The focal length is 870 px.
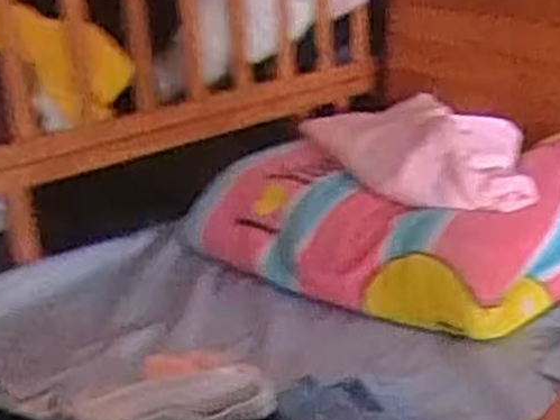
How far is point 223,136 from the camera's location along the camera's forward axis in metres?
1.318

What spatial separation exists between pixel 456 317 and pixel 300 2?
1.859 ft

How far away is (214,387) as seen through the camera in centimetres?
82.1

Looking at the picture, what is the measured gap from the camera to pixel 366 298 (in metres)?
1.067

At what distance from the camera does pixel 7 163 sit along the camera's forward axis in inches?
43.84

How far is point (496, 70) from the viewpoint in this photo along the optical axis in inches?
52.44

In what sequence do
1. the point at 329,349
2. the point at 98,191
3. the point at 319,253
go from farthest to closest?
the point at 98,191
the point at 319,253
the point at 329,349

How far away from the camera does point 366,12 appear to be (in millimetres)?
1427

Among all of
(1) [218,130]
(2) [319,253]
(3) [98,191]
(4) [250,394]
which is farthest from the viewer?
(3) [98,191]

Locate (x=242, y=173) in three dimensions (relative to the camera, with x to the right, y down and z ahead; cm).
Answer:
(-4.9, -5.0, 124.5)

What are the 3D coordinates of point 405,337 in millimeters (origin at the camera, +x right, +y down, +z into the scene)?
(152, 155, 1047)

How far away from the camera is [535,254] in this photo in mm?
1134

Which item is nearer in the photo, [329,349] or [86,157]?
[329,349]

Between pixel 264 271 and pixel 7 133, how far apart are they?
1.282 feet

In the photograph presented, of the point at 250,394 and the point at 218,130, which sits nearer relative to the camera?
the point at 250,394

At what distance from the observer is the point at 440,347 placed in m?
1.032

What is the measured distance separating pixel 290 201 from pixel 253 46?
0.257m

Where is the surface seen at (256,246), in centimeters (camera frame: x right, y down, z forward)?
(-3.0, 4.9, 118.7)

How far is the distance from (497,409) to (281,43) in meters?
0.672

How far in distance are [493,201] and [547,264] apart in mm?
109

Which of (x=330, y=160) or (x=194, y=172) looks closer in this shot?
(x=330, y=160)

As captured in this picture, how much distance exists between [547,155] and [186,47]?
1.681ft

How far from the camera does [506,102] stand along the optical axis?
135.8cm
